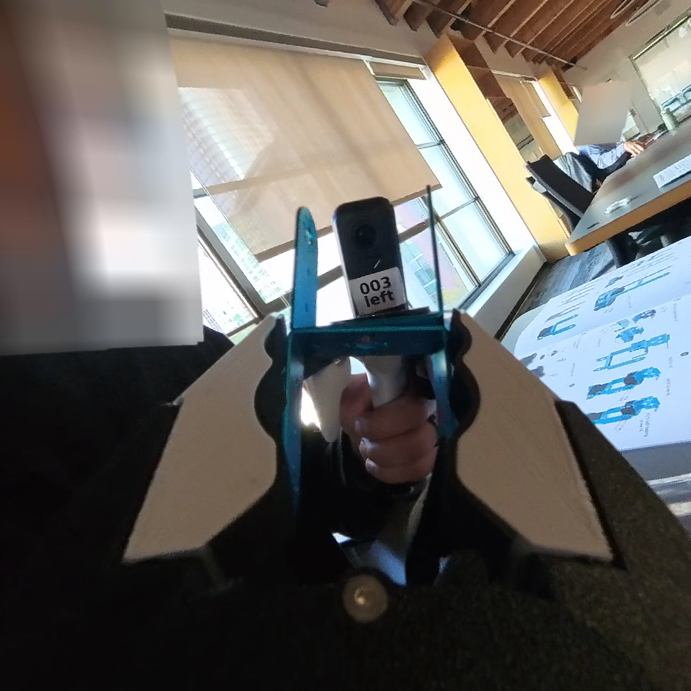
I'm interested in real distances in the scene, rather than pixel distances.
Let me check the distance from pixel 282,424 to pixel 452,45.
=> Somewhere around 531 cm.
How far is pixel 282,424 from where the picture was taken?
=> 12 cm.
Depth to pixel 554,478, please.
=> I'd estimate 7 cm.
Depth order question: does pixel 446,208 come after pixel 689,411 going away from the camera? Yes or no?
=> Yes
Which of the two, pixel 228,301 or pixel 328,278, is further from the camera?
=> The farther one is pixel 328,278.
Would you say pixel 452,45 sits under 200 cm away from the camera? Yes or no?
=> No
